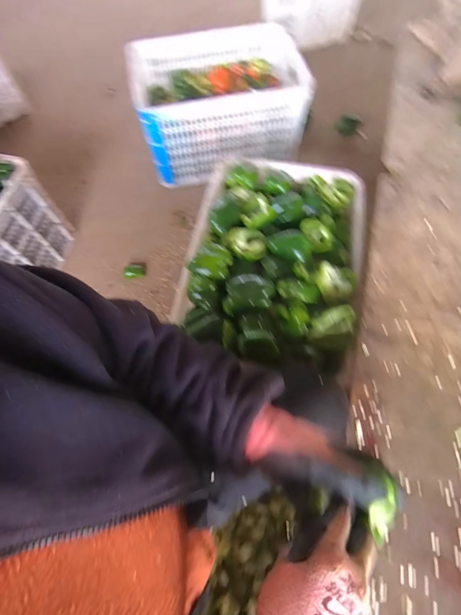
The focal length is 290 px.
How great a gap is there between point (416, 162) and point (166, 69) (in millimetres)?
901

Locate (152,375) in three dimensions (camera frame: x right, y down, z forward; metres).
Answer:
(-0.079, 0.069, 0.294)

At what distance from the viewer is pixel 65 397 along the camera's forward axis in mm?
186

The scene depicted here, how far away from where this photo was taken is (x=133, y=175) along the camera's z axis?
3.438ft

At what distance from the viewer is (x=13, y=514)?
0.521ft

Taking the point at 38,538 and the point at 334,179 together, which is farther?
the point at 334,179

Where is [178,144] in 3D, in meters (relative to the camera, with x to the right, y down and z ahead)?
(-0.165, -0.514, 0.920)

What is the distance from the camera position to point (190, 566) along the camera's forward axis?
1.070 feet

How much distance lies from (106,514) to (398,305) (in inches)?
19.23

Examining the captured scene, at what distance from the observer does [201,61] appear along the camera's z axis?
3.267 ft

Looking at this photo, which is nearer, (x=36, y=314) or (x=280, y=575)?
(x=36, y=314)

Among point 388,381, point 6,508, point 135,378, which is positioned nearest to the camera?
point 6,508

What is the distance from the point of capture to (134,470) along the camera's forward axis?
8.38 inches

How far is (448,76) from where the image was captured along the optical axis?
26.02 inches

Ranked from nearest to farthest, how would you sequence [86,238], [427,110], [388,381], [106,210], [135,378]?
[135,378]
[388,381]
[427,110]
[86,238]
[106,210]

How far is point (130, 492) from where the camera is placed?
205mm

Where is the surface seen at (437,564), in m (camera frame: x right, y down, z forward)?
(0.257, 0.320, 0.362)

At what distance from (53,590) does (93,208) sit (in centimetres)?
116.6

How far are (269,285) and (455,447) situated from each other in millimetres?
367

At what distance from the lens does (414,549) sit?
36.9 cm

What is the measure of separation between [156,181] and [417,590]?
3.872 ft

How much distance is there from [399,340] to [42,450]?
1.595ft

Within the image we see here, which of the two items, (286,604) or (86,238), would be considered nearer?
(286,604)
